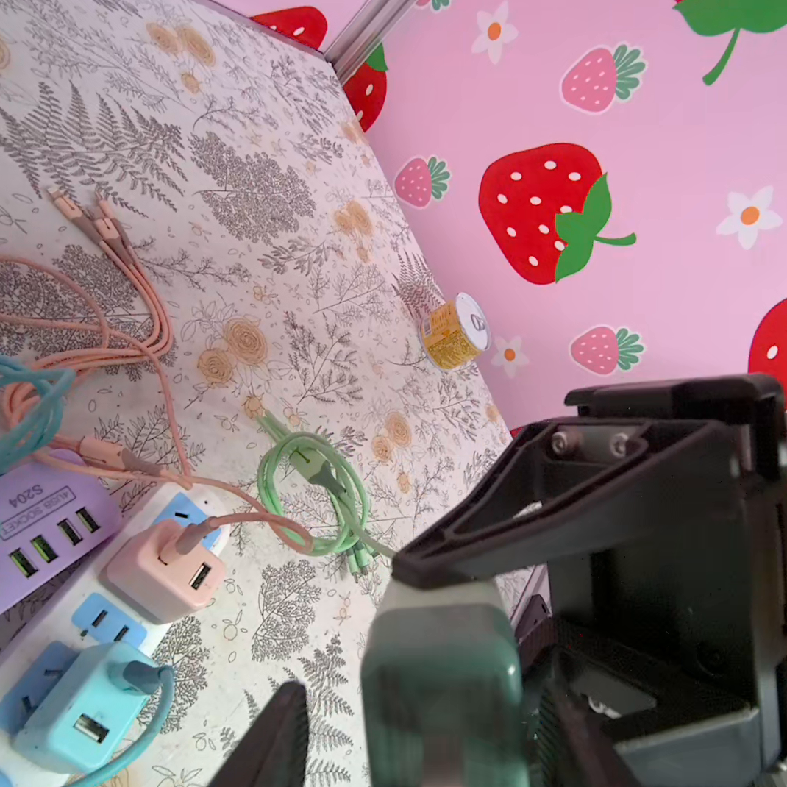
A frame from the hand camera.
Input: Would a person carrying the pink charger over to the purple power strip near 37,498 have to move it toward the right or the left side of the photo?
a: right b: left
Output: b: left
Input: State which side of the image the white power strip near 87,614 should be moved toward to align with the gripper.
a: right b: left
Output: a: right
